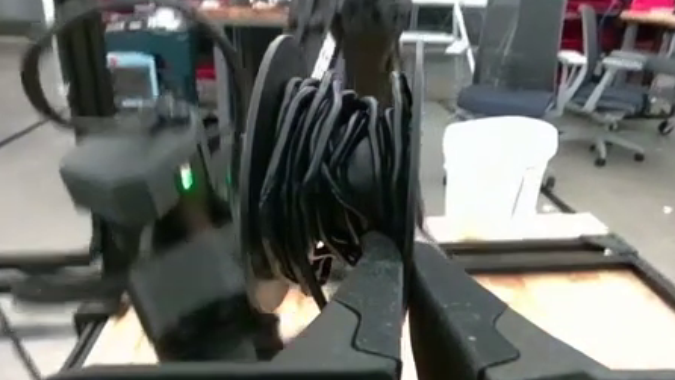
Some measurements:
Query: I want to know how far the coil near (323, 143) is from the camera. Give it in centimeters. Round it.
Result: 13
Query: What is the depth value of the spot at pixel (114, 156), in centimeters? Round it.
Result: 25
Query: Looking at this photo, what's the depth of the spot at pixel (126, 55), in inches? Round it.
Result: 86
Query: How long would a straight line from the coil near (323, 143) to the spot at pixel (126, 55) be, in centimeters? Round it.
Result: 234
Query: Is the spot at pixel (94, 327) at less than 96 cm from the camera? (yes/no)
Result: Yes
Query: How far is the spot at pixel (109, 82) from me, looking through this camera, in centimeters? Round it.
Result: 56
